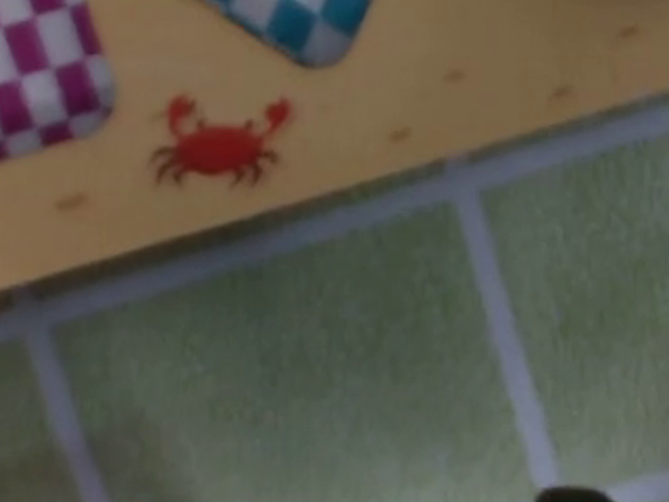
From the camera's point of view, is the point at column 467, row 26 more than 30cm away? no
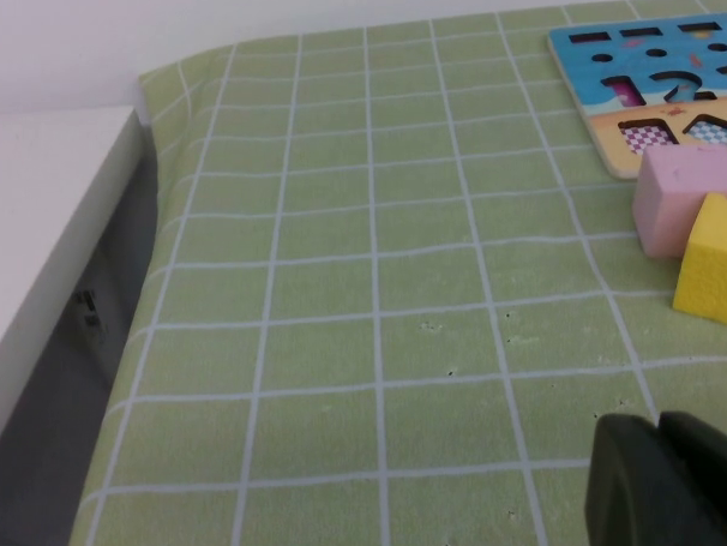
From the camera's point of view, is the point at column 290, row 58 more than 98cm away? no
